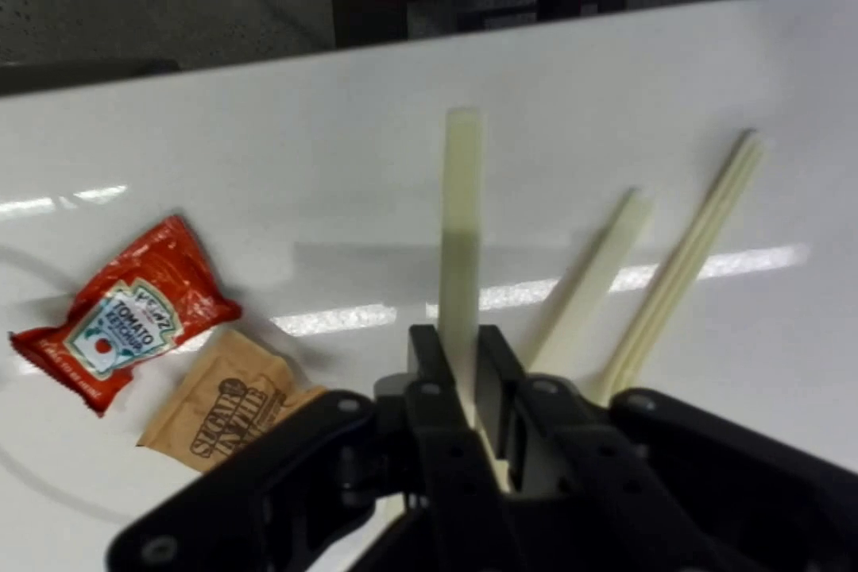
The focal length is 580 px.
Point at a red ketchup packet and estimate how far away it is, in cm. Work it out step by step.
Position in the image: (149, 303)
Opposite edges: (51, 375), (207, 264)
Span in the image = sqrt((207 - 51)^2 + (375 - 264)^2) = 191 px
Physical span ≈ 6.1 cm
Depth = focal length * physical span / span in the image = 580 * 6.1 / 191 = 18.5 cm
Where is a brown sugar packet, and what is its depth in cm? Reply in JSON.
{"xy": [238, 394], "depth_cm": 19.9}
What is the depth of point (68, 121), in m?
0.169
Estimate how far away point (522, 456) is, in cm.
12.9
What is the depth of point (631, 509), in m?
0.083
